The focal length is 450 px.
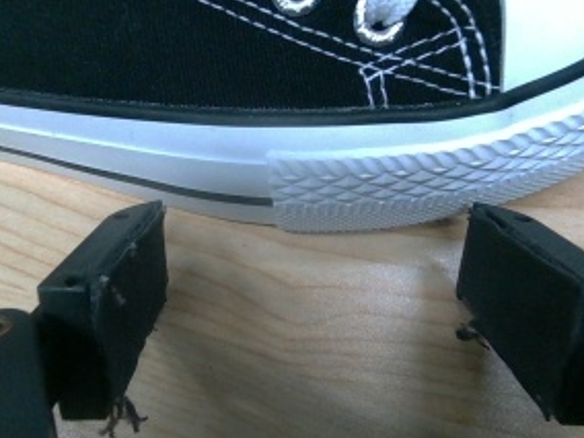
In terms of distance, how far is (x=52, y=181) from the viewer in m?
0.118

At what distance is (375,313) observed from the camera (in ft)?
0.345

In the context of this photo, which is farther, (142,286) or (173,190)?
(173,190)

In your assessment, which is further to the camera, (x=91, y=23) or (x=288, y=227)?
(x=288, y=227)

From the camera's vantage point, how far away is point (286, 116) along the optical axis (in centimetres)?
8.8

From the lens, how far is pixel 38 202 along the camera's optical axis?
0.115 metres

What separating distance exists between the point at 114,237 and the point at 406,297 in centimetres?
6.8

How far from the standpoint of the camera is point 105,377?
0.213 ft

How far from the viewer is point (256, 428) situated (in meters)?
0.093

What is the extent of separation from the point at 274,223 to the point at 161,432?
53 mm

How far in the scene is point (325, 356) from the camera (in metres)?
0.100

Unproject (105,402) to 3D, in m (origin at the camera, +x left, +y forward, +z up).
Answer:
(0.028, 0.066, -0.028)

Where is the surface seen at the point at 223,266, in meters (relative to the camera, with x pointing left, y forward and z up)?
(0.017, 0.109, -0.012)

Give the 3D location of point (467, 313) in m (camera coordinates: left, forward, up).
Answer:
(-0.041, 0.106, -0.022)

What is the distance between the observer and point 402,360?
10.1cm

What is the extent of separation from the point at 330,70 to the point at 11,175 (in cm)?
9.1

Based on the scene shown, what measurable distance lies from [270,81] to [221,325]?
55mm

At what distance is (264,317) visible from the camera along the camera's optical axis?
104 mm

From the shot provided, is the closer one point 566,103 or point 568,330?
point 568,330

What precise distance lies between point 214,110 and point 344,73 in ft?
0.088

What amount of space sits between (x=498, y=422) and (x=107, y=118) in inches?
4.09
